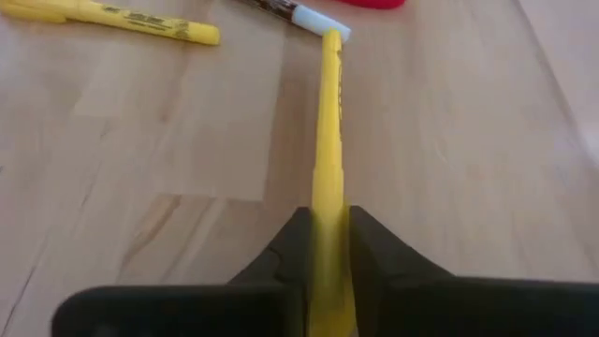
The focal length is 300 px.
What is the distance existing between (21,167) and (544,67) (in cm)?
18.9

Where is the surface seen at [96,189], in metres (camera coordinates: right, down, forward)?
(-0.061, 0.006, 0.092)

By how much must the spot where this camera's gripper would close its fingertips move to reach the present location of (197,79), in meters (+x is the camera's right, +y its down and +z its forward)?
(-0.047, -0.052, 0.001)

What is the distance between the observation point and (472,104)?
0.360ft

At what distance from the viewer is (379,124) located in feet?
0.343

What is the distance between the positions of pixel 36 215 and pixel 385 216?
4.05 inches

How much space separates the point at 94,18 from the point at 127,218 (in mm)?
86

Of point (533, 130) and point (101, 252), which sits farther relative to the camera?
point (533, 130)

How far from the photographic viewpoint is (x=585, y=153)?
10.3cm

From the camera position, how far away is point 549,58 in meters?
0.120

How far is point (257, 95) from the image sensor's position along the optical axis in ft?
0.350

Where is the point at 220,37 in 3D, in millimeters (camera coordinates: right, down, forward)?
(-29, -51, 116)

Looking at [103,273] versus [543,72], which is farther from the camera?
[543,72]

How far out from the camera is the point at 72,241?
3.35 inches

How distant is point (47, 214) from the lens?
0.088m

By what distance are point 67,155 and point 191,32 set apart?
0.198 ft

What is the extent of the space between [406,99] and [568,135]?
5.8 cm

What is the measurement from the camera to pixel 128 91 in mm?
107

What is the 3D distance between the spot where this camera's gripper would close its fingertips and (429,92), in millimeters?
61

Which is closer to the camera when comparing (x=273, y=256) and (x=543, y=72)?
(x=273, y=256)

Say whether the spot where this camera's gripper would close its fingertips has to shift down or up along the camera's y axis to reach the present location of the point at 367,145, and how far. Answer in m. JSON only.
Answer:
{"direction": "up", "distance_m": 0.027}

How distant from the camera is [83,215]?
0.088 metres

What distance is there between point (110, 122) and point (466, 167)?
12.0cm

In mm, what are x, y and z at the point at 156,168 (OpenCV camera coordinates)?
(-44, 0, 95)

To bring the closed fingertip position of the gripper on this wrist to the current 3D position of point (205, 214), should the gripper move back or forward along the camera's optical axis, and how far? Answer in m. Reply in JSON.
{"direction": "back", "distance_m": 0.020}
